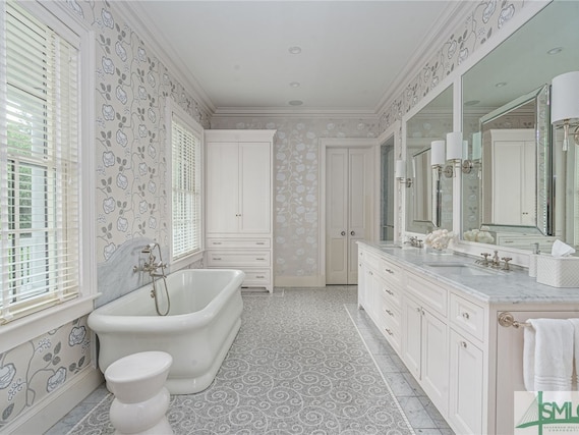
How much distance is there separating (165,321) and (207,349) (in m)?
0.35

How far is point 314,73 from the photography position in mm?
3492

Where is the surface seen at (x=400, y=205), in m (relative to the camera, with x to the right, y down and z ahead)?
(1.47, -0.16, 3.89)

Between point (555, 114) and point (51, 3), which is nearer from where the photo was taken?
point (555, 114)

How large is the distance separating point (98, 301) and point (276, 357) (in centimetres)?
141

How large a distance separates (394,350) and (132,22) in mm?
3496

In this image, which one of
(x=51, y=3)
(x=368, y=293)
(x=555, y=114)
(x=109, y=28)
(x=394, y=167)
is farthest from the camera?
(x=394, y=167)

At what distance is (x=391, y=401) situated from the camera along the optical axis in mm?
1872

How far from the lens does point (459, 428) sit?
1.41 metres

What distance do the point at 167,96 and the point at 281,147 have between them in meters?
2.01

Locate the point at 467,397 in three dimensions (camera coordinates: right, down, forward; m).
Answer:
(0.82, 0.83, 1.35)

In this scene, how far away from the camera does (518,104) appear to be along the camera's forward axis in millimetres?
1769

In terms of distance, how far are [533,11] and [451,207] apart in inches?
54.5

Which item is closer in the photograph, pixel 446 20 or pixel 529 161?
pixel 529 161

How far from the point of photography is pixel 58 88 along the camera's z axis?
177 centimetres

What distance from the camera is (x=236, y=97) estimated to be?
4.29 metres

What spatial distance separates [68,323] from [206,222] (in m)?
2.65

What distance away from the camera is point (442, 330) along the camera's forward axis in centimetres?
159

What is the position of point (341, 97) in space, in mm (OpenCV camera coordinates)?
(745, -1720, 4213)

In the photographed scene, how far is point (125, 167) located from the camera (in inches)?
93.9

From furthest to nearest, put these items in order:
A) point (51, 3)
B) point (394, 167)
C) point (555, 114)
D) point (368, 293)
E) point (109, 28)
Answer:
point (394, 167) → point (368, 293) → point (109, 28) → point (51, 3) → point (555, 114)

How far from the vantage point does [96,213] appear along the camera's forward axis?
2.02 metres

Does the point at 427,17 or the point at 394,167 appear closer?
the point at 427,17
